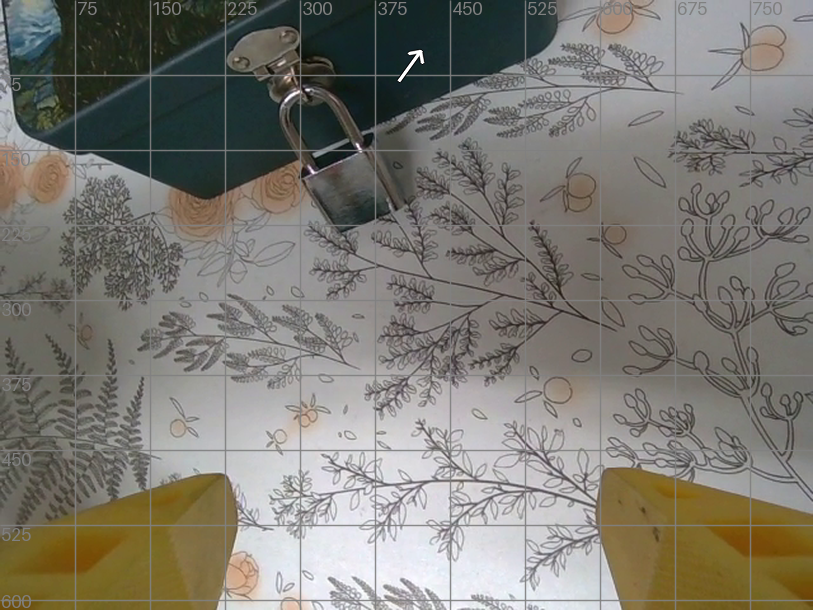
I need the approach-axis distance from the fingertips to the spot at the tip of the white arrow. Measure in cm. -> 11.1cm
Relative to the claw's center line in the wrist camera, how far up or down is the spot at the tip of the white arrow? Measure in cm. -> 7.8cm up
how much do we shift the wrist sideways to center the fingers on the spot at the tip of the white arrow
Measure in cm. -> 0.3cm to the right
